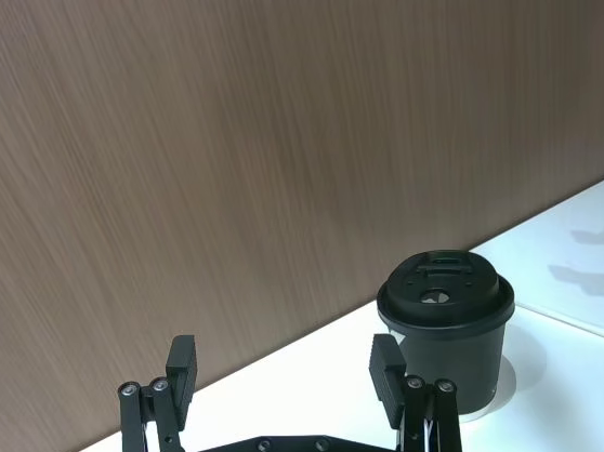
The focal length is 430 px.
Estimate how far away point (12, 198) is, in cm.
30.8
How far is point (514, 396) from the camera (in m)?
0.319
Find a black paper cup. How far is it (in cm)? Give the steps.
Position in the image: (446, 300)
Endpoints: (393, 272), (500, 359)
Span in pixels = √((500 − 393)² + (359 − 272)²) = 138 px
Real span ≈ 9.0 cm
Distance = focal length × real span ÷ span in pixels = 430 × 9.0 ÷ 138 = 28.0 cm
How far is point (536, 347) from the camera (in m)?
0.357
